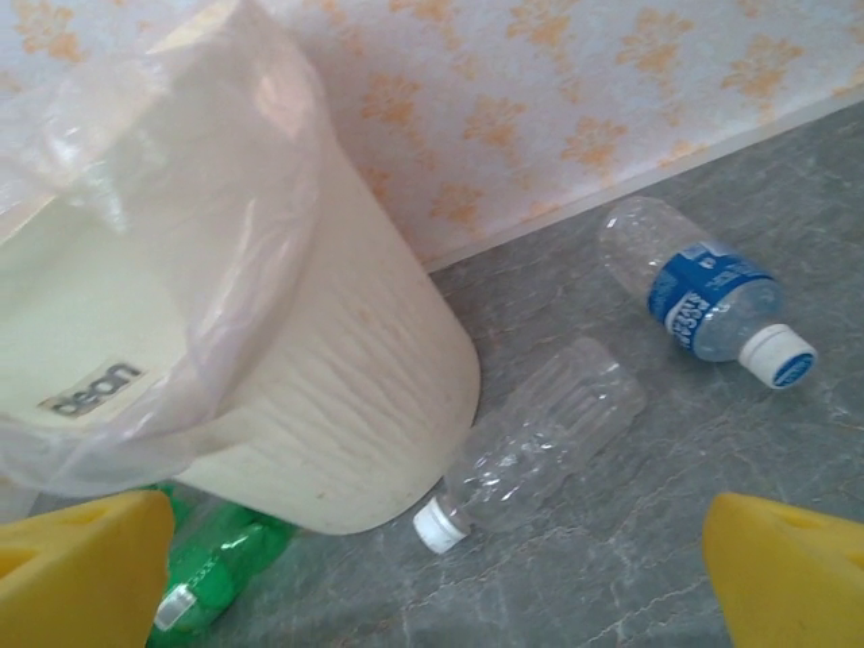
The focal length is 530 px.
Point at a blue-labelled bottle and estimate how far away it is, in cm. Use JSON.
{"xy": [712, 297], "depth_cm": 30.0}
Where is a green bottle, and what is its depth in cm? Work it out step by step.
Position in the image: (238, 540)
Endpoints: (178, 543), (234, 598)
Span in the image = sqrt((234 - 178)^2 + (598 - 543)^2) = 78 px
True span ≈ 6.2 cm
Depth = focal length * true span / span in the image = 530 * 6.2 / 78 = 42.1 cm
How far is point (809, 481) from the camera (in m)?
0.276
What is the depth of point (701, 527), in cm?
28.9
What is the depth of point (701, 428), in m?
0.321
